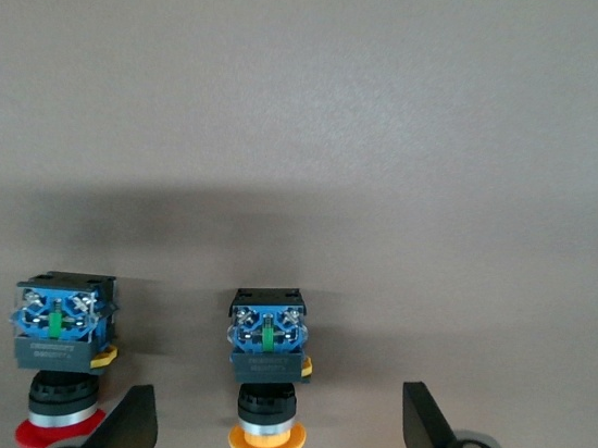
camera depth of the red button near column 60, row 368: 18.8 centimeters.
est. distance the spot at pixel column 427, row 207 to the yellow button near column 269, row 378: 11.7 centimeters.
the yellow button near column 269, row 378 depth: 19.6 centimeters.
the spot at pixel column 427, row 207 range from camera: 21.7 centimeters.
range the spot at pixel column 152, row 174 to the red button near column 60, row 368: 9.8 centimeters.
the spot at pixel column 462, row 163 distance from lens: 21.5 centimeters.
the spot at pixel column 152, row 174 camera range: 20.6 centimeters.
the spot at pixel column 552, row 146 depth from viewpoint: 21.6 centimeters.
